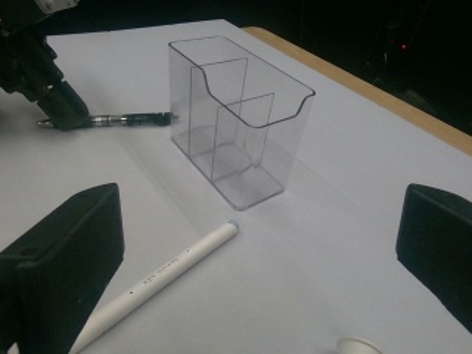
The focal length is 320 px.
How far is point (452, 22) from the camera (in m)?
1.631
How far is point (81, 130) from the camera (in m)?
0.340
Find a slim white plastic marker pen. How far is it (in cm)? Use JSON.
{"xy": [109, 314], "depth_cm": 19.2}
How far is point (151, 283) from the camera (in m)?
0.209
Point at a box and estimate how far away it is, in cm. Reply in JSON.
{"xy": [241, 105], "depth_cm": 26.1}
